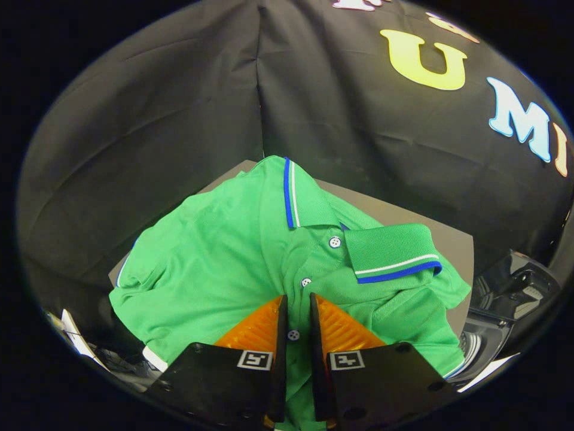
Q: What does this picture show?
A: It shows a rumpled green polo shirt on a flat surface in front of a black cloth, seen from above a two-fingered gripper.
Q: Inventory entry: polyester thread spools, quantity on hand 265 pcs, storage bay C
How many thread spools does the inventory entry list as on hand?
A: 265 pcs
Q: how far away is the green polo shirt at <226, 263> from the camera in this shot
Give it in centimetres. Roughly is fine.
A: 16 cm.
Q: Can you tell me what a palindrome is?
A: A palindrome is a word or phrase that reads the same forwards and backwards.
Q: camera-to-spot at pixel <164, 178> minus camera-to-spot at pixel <438, 309>? Give it in centimetres. Roughly is fine.
A: 48 cm.
Q: Where along the depth axis is the collar at <393, 251>, counting from the camera? Give it in centimetres. Roughly is fine.
A: 13 cm.
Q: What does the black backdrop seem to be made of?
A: It seems to be made of fabric.
Q: How far off is the spot at pixel <458, 260> from whoever took this picture? Give it in centimetres. Roughly is fine.
A: 16 cm.
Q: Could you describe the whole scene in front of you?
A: A crumpled green polo shirt with blue and white trim lies on a flat greyish surface, with my gripper's two fingers reaching in from the bottom. Behind it hangs a black cloth with colourful cut-out letters near the top right. Some dark and silvery objects are partly visible at the lower right.
